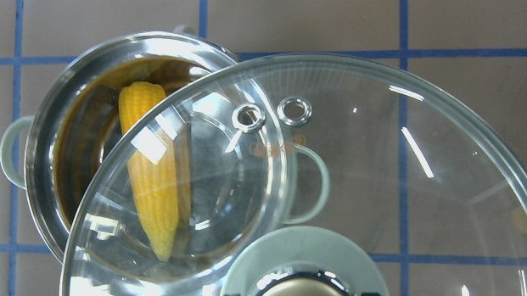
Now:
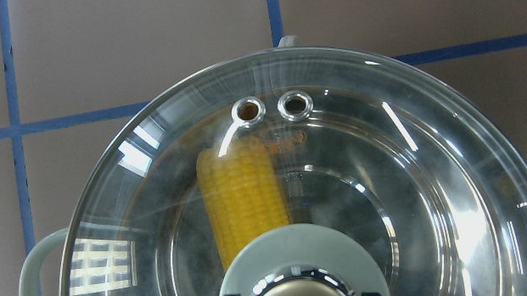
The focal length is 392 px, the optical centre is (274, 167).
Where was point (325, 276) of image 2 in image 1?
moved
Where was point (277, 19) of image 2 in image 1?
[205, 12]
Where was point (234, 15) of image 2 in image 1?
[177, 5]
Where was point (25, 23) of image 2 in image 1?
out of view
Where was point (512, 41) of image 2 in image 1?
[358, 53]
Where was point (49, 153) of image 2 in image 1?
[38, 80]
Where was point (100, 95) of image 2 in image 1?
[78, 45]
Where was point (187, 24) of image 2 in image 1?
[144, 6]
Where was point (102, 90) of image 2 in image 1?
[80, 42]
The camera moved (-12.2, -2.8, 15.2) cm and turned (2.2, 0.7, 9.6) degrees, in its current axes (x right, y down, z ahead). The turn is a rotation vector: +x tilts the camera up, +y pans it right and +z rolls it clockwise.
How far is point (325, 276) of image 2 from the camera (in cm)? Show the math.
In image 1: it moved, so can't triangulate
Estimated depth ≈ 14.2 cm
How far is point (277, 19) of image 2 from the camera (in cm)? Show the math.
In image 1: (205, 12)
Lens distortion: small
Without the rotation = (205, 12) rotated by (-2.2, -0.7, -9.6) degrees = (178, 43)
Parallax in x = 178 − 277 = -99 px
Pixels from centre = 178 − 274 = -96 px
Depth = (focal length × move right − pixels from centre × move ahead) / parallax = (392 × (-12.2) − (-96) × 15.2) / (-99) = (-4782.4 − (-1459.2)) / (-99) = -3323.2 / (-99) = 33.6 cm
